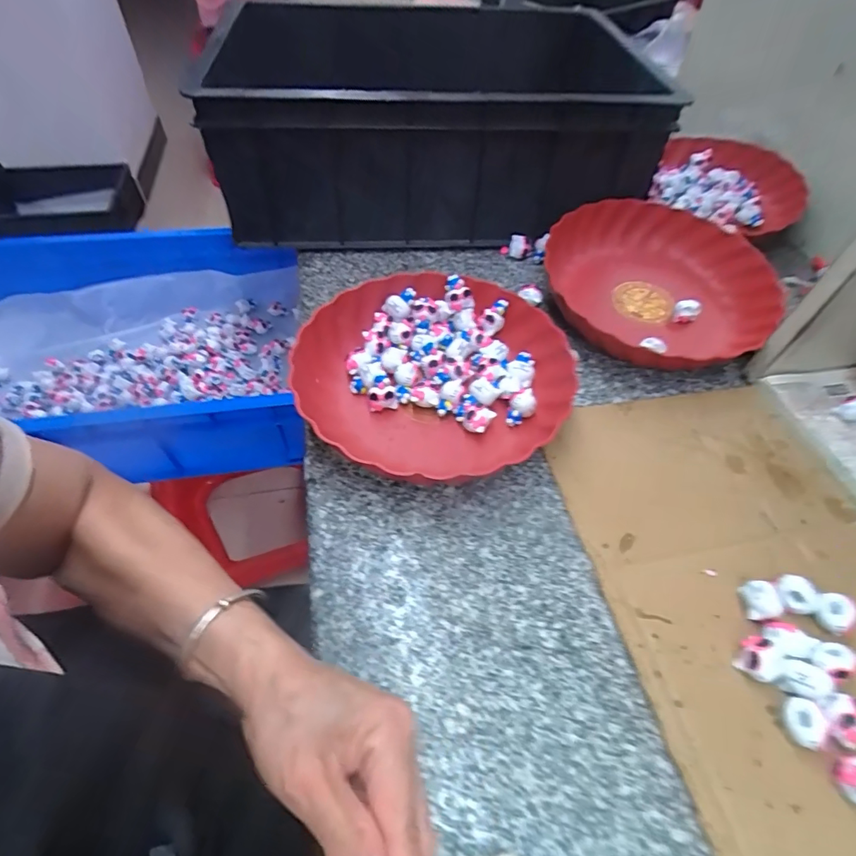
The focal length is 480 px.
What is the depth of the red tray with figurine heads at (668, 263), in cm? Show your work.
Endpoints: (545, 247), (782, 317)
Actual size ≈ 26.9 cm
Size in the image = √((782 − 545)² + (317 − 247)²) = 247 px
Depth = focal length × actual size ÷ size in the image = 480 × 26.9 ÷ 247 = 52.3 cm
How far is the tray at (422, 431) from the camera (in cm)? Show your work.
Endpoints: (288, 377), (578, 377)
Actual size ≈ 26.8 cm
Size in the image = 578 − 288 = 290 px
Depth = focal length × actual size ÷ size in the image = 480 × 26.8 ÷ 290 = 44.4 cm
